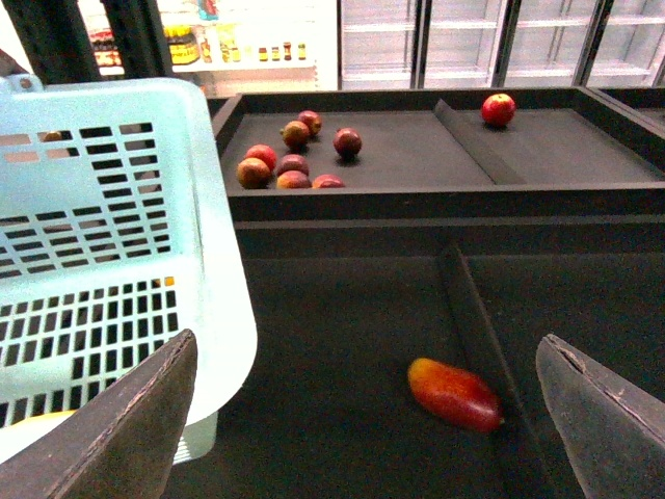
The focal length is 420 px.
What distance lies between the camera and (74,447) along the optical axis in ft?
0.208

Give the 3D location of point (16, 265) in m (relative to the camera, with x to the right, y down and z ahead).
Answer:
(-0.305, 0.010, 0.394)

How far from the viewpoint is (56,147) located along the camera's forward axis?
34.0 centimetres

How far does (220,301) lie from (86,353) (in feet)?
0.816

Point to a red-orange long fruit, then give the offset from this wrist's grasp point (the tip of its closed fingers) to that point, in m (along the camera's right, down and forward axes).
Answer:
[453, 393], offset (0.134, 0.141, 0.384)

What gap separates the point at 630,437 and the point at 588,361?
0.018 m

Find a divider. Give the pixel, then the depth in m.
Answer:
(473, 321), 0.581 m

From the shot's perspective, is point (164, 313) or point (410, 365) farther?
point (410, 365)

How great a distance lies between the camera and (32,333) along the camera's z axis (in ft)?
1.270

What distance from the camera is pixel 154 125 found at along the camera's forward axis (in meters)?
0.349

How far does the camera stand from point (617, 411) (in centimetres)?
7.4

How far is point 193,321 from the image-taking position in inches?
15.54

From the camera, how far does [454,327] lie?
0.641 meters

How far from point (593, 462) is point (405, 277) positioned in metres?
0.663

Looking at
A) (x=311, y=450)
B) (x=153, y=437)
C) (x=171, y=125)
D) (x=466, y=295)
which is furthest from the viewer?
(x=466, y=295)

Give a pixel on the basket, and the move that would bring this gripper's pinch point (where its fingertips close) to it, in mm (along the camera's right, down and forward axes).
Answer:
(105,261), offset (-243, -16, 325)

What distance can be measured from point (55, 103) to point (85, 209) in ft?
0.330

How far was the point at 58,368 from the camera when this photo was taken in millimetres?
365

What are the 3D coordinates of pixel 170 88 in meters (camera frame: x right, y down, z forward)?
(-0.133, -0.136, 0.337)

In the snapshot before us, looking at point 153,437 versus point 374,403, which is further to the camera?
point 374,403
